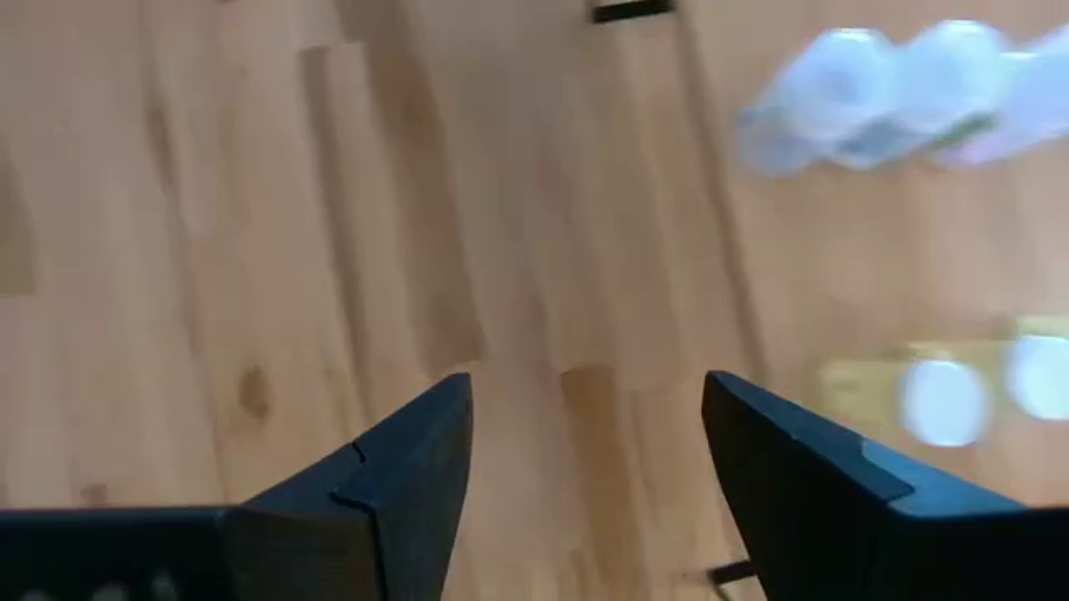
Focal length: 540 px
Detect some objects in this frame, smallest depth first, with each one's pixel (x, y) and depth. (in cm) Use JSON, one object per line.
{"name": "white round disc", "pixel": [942, 403], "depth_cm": 37.2}
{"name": "yellow square block", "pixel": [856, 394], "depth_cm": 38.1}
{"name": "yellow square block", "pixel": [986, 358], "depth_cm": 39.1}

